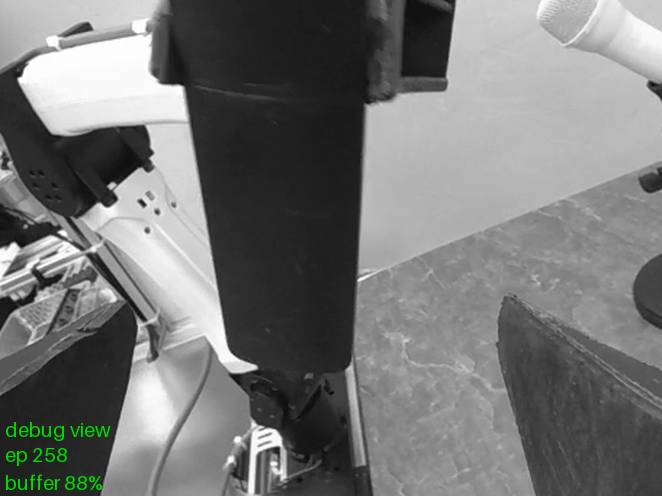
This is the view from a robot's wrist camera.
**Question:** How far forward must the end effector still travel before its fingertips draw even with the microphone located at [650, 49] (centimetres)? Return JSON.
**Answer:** {"estimate_cm": 32.9}

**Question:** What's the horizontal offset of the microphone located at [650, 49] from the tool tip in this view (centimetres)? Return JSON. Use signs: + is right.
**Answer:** {"right_cm": 25.4}

